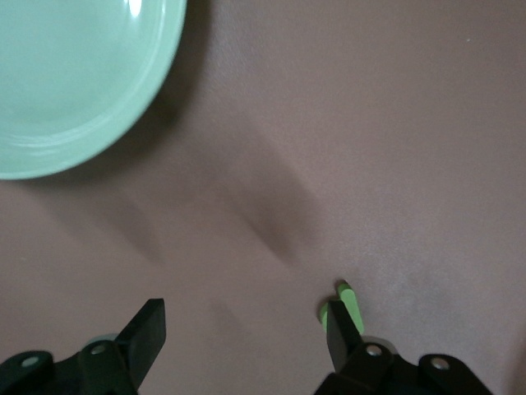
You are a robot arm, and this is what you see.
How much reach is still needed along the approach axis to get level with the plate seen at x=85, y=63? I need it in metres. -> 0.023 metres
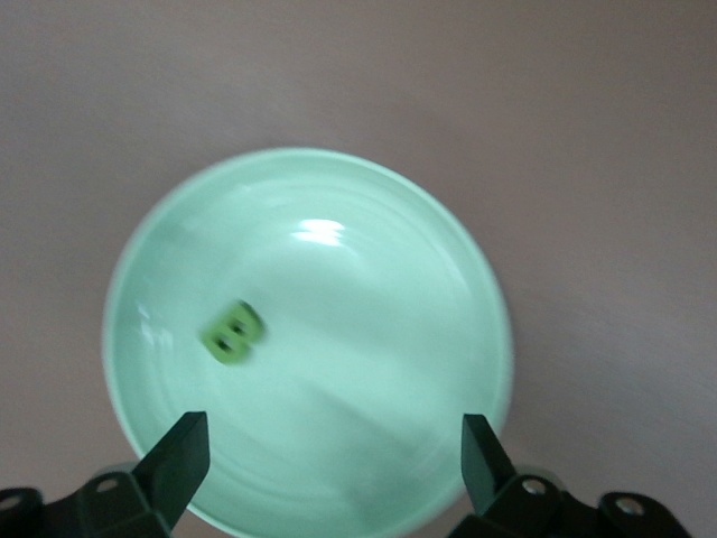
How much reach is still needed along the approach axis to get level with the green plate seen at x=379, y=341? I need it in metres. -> 0.066 metres
